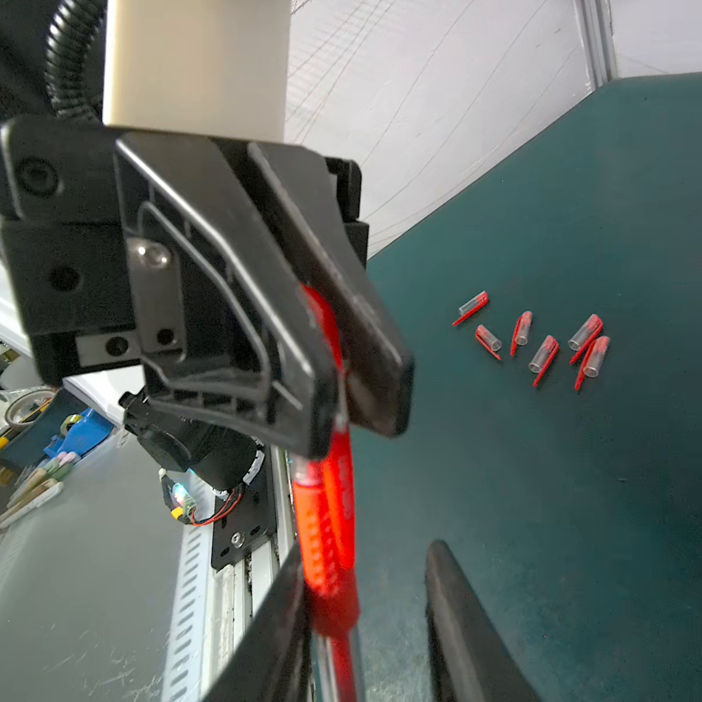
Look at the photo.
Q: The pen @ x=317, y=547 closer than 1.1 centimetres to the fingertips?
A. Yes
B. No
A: B. No
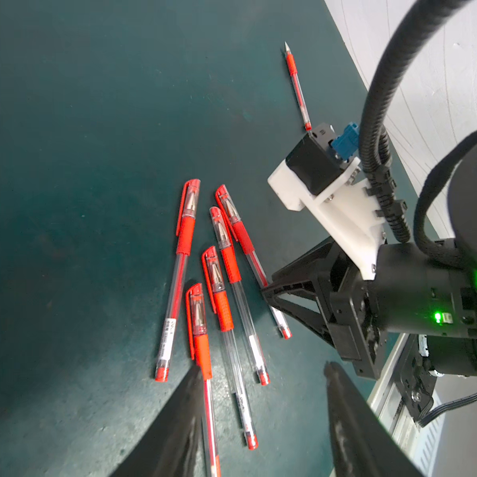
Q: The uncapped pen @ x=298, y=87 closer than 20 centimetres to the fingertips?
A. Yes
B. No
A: B. No
